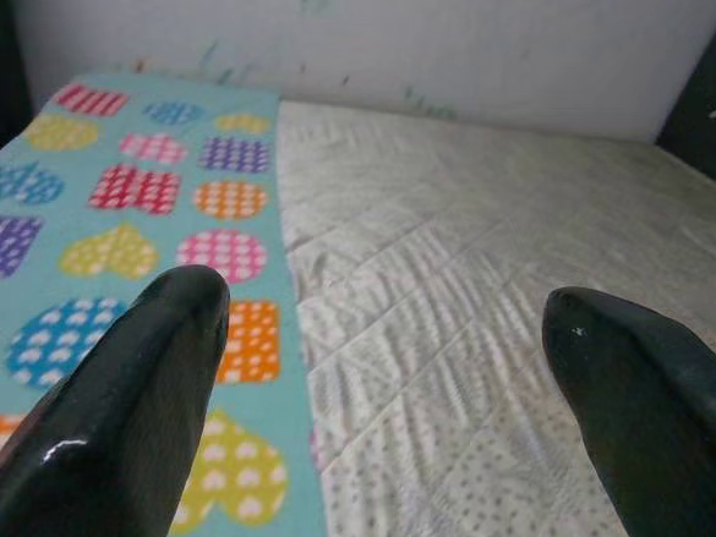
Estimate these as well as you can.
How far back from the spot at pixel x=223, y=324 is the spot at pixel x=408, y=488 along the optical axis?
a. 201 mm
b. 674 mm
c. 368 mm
c. 368 mm
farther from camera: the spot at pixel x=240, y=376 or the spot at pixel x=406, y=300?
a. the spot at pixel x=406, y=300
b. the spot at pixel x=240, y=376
a. the spot at pixel x=406, y=300
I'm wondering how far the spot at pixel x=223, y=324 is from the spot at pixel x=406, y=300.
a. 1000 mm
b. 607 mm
b. 607 mm
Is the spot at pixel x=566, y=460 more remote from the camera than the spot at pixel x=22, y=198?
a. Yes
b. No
b. No
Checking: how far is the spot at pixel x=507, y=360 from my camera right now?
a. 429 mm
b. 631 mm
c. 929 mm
b. 631 mm
